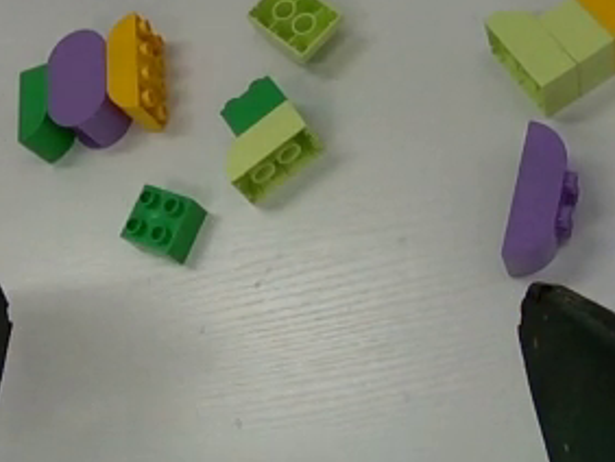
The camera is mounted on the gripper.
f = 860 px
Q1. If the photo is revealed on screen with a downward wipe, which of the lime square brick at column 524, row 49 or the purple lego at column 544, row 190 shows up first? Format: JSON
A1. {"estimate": "the lime square brick"}

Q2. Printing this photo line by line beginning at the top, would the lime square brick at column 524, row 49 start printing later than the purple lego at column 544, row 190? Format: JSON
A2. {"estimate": "no"}

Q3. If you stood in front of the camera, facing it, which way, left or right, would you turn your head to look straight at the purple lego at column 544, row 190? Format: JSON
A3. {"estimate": "left"}

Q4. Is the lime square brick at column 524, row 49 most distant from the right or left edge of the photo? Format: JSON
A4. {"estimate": "left"}

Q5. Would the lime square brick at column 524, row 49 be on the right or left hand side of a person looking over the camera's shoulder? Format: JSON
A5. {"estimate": "right"}

